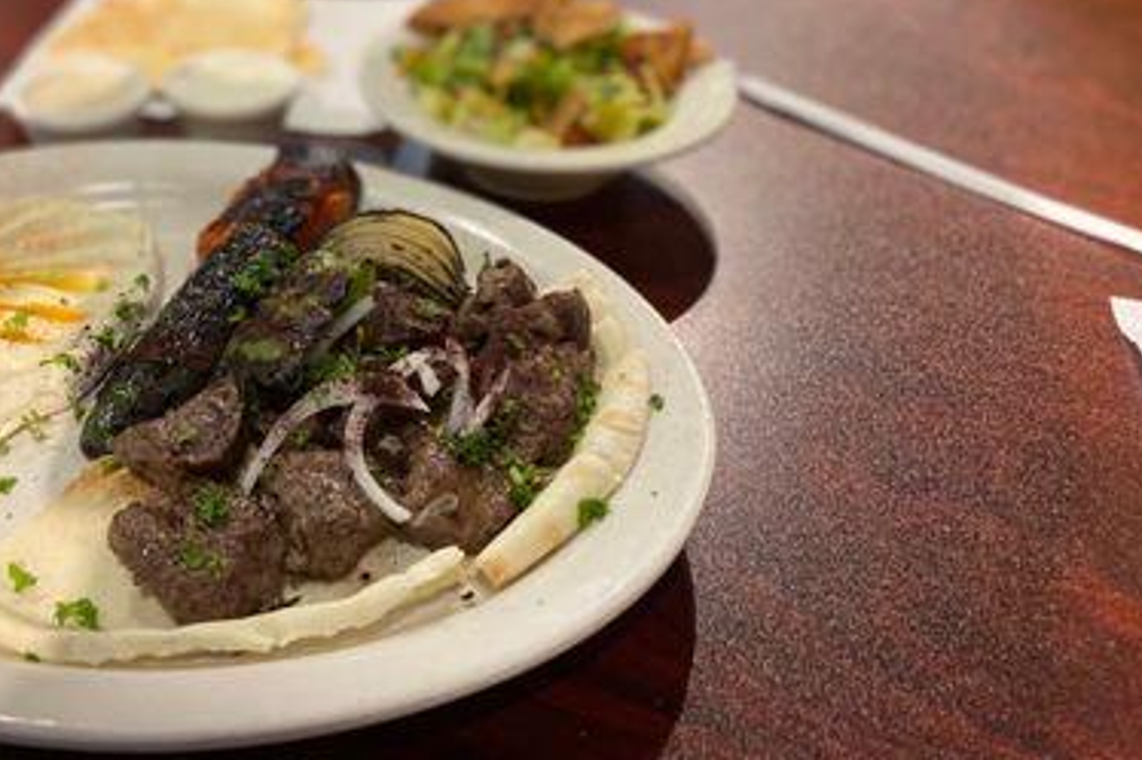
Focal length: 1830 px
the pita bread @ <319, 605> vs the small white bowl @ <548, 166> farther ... small white bowl
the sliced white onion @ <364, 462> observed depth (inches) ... 21.9
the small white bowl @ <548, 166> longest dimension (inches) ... 5.2
